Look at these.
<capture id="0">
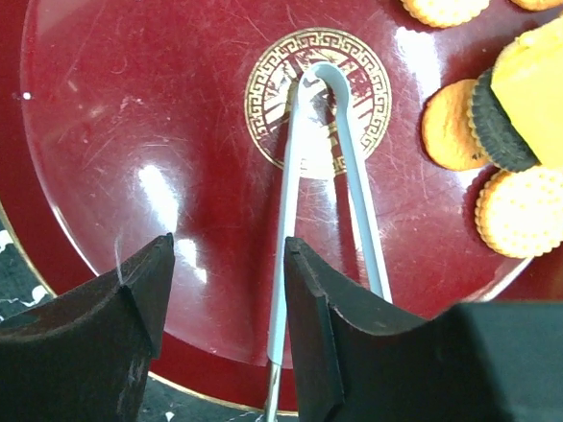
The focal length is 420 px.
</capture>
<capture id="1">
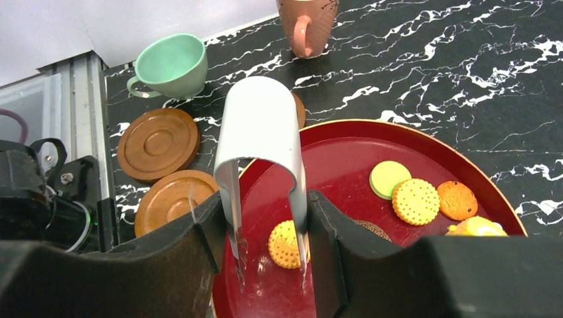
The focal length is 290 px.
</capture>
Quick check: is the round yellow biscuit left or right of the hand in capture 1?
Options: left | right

right

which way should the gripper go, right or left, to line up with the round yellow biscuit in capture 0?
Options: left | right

right

